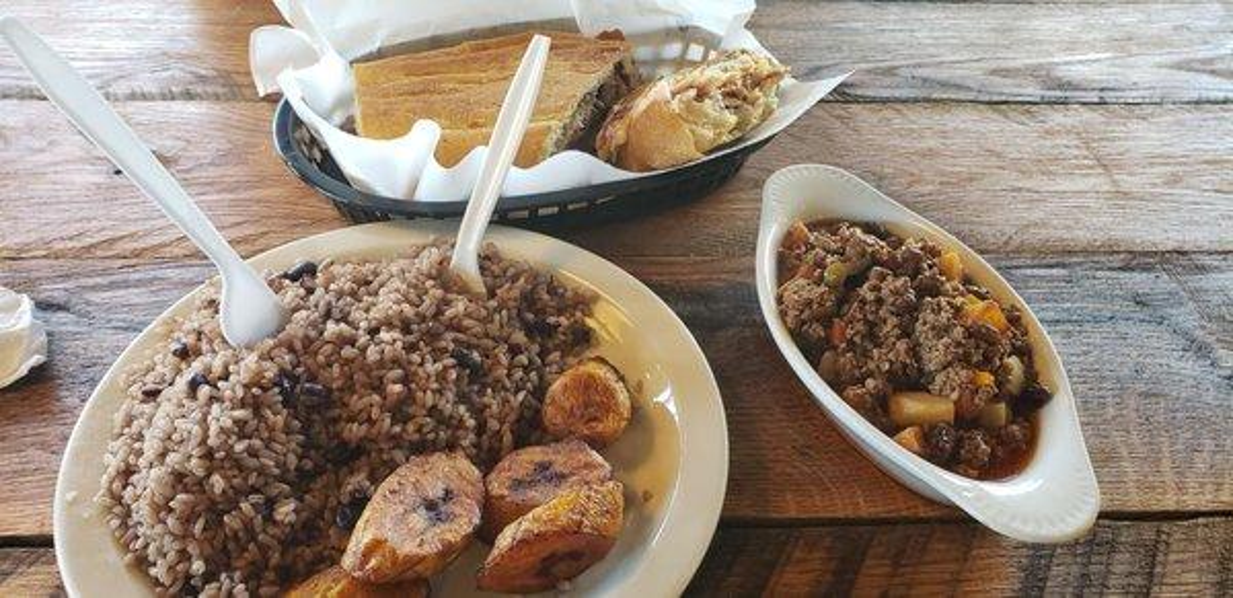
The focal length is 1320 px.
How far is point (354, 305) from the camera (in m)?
0.60
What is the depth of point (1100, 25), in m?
0.93
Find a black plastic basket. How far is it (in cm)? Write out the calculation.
Pixel: (508, 208)
Opposite edges: (286, 163), (722, 183)
Size in the image = √((722 − 286)² + (183 − 163)²) = 436 px
True size ≈ 22.8 cm
Distance = focal length × true size / size in the image = 1320 × 22.8 / 436 = 69.0 cm
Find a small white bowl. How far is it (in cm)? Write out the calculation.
Pixel: (987, 502)
Opposite edges: (773, 177), (1077, 535)
Size in the image = √((1077 − 773)² + (535 − 177)²) = 470 px
True size ≈ 19.5 cm
Distance = focal length × true size / size in the image = 1320 × 19.5 / 470 = 54.8 cm
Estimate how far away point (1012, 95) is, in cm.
84.1
